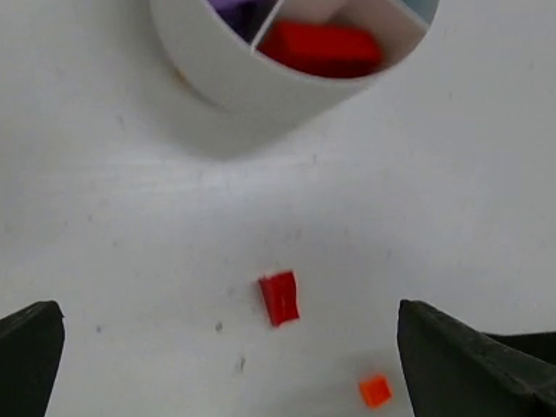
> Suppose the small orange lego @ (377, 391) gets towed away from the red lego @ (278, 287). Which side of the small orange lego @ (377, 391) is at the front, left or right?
right
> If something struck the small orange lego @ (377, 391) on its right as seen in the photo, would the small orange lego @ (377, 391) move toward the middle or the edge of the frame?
the middle
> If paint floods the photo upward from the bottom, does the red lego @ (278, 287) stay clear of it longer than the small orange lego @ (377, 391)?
yes
